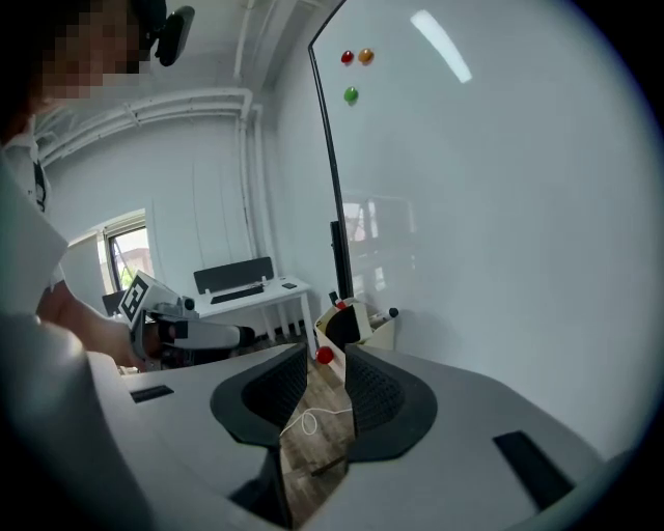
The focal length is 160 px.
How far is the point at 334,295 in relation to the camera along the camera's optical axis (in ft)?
1.02

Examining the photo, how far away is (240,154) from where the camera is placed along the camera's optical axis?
1.37m

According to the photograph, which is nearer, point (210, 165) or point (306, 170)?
point (306, 170)

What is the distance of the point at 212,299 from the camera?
3.766 ft

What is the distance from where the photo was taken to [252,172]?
58.39 inches

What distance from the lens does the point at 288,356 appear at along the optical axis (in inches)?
3.33

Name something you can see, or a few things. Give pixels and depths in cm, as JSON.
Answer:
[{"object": "box", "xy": [380, 332], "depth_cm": 21.9}]

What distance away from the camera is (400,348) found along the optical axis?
24.0 cm

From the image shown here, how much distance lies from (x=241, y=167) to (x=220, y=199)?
1.378 ft

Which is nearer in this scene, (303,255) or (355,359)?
(355,359)

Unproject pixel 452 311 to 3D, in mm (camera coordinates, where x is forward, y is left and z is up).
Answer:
(156, -149, -54)

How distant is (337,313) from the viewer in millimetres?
238

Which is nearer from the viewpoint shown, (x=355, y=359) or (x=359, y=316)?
(x=355, y=359)

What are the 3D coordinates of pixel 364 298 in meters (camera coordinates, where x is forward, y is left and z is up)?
(0.303, -0.070, -0.063)

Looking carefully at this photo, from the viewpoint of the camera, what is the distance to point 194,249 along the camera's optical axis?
1.30 m

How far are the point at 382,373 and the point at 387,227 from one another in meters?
0.20

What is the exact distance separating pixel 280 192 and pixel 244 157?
577 mm

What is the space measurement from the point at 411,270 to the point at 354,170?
0.19 m
